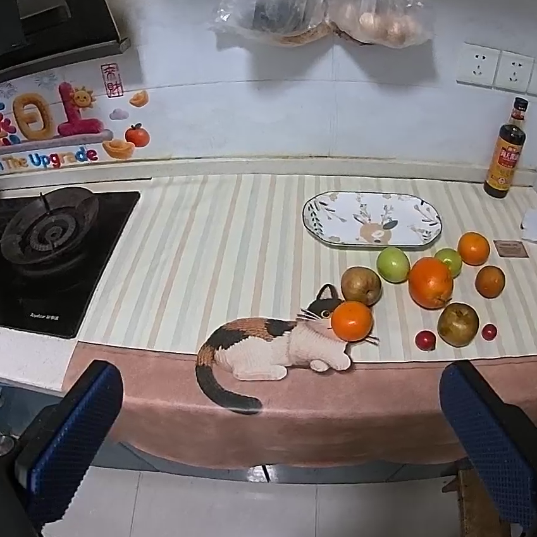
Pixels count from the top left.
In a largest-first ranking, would it be wrong to place the small orange at (351, 320) behind the oval patterned plate at (338, 217)?
[A] yes
[B] no
[B] no
If the small orange at (351, 320) were pushed directly away from the centre of the photo, which way would it move in the image, left or right?
[A] left
[B] right
[B] right
Turned upside down by a half turn, would the image show the small orange at (351, 320) in its right half?
[A] yes
[B] no
[B] no
